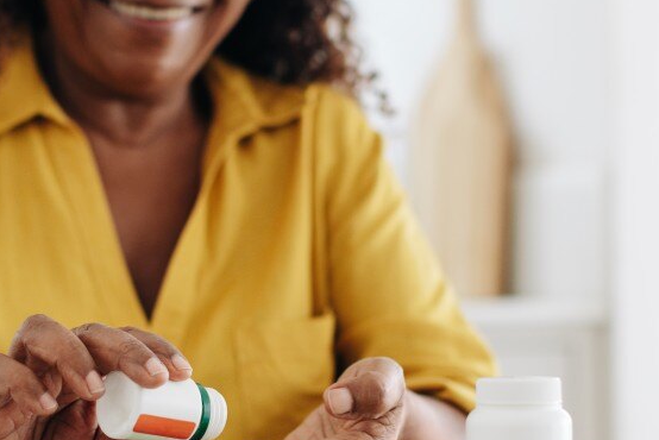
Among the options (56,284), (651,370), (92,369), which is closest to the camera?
(92,369)

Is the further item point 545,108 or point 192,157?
point 545,108

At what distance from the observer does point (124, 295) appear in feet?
4.74

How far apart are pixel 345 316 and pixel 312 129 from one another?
0.69ft

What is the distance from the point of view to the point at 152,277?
151 cm

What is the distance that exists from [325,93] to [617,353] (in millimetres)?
995

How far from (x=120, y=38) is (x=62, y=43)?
0.34 feet

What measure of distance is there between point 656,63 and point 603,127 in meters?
0.13

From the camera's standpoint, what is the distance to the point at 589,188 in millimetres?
2521

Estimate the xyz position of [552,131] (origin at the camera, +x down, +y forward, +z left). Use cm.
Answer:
(-15, 266, -39)

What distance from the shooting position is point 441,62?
2.78 metres

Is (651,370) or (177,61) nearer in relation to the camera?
(177,61)

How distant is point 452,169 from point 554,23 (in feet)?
1.01

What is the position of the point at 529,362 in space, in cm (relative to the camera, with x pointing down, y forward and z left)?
(23, 244, -32)

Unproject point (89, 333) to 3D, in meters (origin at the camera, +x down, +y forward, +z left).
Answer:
(0.07, 0.94, 0.15)

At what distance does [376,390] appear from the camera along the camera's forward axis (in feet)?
3.46

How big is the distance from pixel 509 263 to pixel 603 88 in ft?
1.27

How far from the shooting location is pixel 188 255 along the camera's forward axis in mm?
1476

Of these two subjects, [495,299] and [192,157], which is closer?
[192,157]

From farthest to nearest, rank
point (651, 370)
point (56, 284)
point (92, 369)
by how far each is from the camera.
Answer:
point (651, 370) > point (56, 284) > point (92, 369)

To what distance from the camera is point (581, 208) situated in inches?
99.8

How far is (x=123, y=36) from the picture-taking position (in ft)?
4.88

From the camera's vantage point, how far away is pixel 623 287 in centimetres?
246
